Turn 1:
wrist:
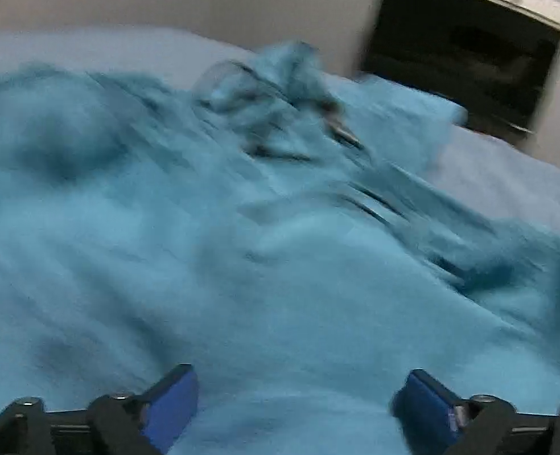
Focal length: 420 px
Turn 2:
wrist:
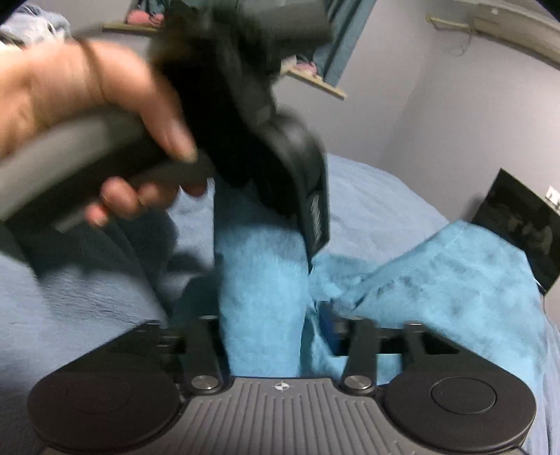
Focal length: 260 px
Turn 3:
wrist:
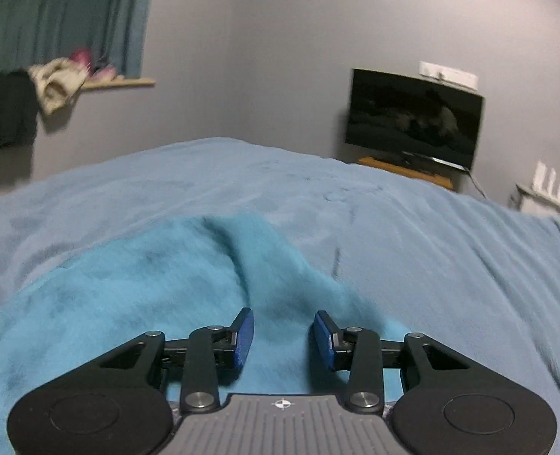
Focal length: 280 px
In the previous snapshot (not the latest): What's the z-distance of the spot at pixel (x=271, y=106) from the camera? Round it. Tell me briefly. Close to 0.10 m.
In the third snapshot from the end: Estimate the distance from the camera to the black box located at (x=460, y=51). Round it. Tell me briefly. Approximately 1.56 m.
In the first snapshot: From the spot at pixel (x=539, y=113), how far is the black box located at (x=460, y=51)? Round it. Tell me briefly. Around 0.44 m, point to point.
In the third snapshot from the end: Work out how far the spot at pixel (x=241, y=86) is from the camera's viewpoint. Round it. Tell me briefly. Somewhere near 0.47 m.
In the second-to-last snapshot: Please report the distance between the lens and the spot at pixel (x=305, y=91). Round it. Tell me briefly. Maybe 1.75 m.
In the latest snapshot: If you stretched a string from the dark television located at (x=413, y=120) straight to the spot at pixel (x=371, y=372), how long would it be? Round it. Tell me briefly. 1.76 m
